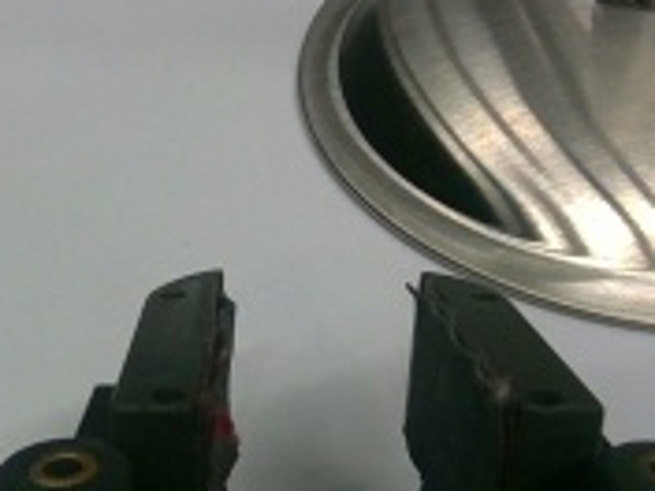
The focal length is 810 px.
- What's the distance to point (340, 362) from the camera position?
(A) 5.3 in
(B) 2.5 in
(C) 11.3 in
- (A) 5.3 in
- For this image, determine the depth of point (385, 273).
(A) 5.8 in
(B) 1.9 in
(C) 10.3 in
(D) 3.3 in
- (A) 5.8 in
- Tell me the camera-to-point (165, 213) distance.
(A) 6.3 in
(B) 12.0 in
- (A) 6.3 in
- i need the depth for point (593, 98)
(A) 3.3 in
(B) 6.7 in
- (B) 6.7 in
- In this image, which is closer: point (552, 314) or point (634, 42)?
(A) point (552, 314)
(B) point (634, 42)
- (A) point (552, 314)
